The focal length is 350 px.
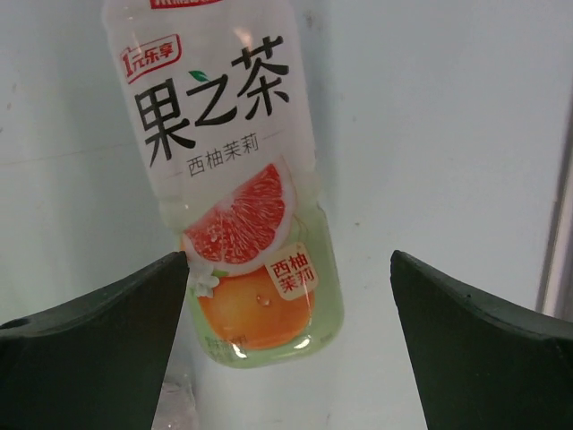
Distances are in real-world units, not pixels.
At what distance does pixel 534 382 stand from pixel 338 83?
18.8 cm

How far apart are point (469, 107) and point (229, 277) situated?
0.188m

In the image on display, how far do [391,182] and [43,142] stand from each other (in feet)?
0.710

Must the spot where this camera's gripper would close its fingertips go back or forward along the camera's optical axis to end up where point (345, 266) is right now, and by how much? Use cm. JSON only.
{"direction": "forward", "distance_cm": 9.8}

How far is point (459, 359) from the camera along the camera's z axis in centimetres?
8.8

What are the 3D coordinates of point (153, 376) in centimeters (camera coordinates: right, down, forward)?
(-4.4, 5.2, 11.3)

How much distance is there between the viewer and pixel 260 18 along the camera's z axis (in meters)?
0.128

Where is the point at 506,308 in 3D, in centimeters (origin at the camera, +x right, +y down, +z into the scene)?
(5.3, 2.2, 8.4)

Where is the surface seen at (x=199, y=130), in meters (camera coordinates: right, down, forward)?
(-0.035, -0.034, 0.135)

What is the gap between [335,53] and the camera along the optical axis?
20.8cm

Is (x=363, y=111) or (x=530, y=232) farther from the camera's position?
(x=530, y=232)

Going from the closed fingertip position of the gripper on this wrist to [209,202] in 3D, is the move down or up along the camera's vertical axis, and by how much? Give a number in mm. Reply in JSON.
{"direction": "up", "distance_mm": 23}

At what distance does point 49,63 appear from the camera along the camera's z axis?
19.3 cm

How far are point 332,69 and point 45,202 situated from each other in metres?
0.194

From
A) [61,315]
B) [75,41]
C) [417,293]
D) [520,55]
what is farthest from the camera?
[520,55]

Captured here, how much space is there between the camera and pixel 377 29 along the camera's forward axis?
207 mm

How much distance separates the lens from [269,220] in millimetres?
147

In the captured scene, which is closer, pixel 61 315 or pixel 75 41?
pixel 61 315

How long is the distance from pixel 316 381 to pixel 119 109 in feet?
0.776

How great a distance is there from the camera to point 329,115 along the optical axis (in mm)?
218

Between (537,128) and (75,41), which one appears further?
(537,128)

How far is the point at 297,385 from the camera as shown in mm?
272

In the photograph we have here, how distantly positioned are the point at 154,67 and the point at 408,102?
15.6 cm

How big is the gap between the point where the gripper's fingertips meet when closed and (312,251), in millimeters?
12

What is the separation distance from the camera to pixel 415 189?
237mm

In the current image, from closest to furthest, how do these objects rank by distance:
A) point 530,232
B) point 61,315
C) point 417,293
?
point 61,315, point 417,293, point 530,232

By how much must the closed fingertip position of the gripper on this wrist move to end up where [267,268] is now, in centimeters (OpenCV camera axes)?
(-0.9, 0.5, 0.4)
